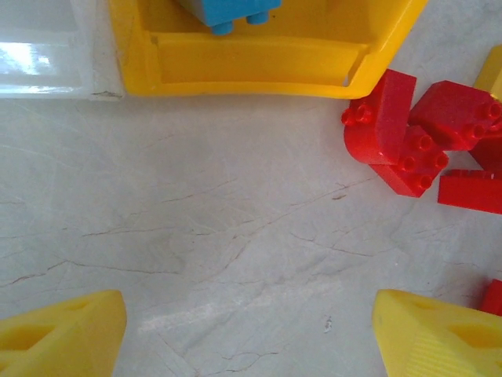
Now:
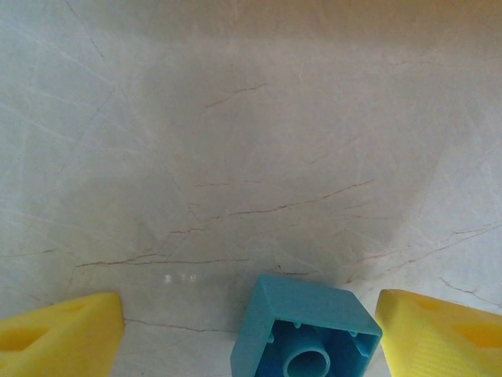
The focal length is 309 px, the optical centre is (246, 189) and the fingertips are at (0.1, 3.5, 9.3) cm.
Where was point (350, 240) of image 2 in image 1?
[231, 213]
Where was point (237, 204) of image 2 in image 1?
[165, 196]
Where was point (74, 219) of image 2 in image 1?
[78, 210]
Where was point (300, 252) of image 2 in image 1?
[204, 221]
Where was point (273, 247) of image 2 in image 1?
[187, 219]
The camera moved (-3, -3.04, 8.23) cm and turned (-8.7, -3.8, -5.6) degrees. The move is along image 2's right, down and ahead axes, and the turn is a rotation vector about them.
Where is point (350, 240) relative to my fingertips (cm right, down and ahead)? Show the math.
Same point in image 1: (231, 213)
Lens distortion: small
With the camera's turn undone = (231, 213) rotated by (8.7, 3.8, 5.6) degrees = (252, 165)
Shift in x = 252 − 350 = -98 px
Pixels from centre = 252 − 246 = 6 px
Depth = (focal length × move right − pixels from centre × move ahead) ÷ shift = (309 × (-3) − 6 × 8.23) ÷ (-98) = (-927 − 49.38) ÷ (-98) = -976.38 ÷ (-98) = 10.0 cm
Right of the camera = (x − centre x) × depth ÷ focal length = (350 − 246) × 10.0 ÷ 309 = 3.4 cm
Down from the camera = (y − centre y) × depth ÷ focal length = (240 − 189) × 10.0 ÷ 309 = 1.7 cm
Offset = (right, down, depth) − fingertips = (3.4, 1.7, 10.0) − (0.1, 3.5, 9.3) = (3.3, -1.8, 0.7) cm
Would closing now pinch that exact spot? maybe
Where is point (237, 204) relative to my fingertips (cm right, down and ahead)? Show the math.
Same point in image 1: (165, 196)
Lens distortion: small
With the camera's turn undone = (165, 196) rotated by (8.7, 3.8, 5.6) degrees = (188, 142)
Shift in y = 142 − 204 = -62 px
Pixels from centre = 142 − 189 = -47 px
Depth = (focal length × move down − pixels from centre × move ahead) ÷ shift = (309 × (-3.04) − (-47) × 8.23) ÷ (-62) = (-939.36 − (-386.81)) ÷ (-62) = -552.55 ÷ (-62) = 8.9 cm
Right of the camera = (x − centre x) × depth ÷ focal length = (237 − 246) × 8.9 ÷ 309 = -0.3 cm
Down from the camera = (y − centre y) × depth ÷ focal length = (204 − 189) × 8.9 ÷ 309 = 0.4 cm
Offset = (right, down, depth) − fingertips = (-0.3, 0.4, 8.9) − (0.1, 3.5, 9.3) = (-0.4, -3.1, -0.4) cm
Would closing now pinch that exact spot? no
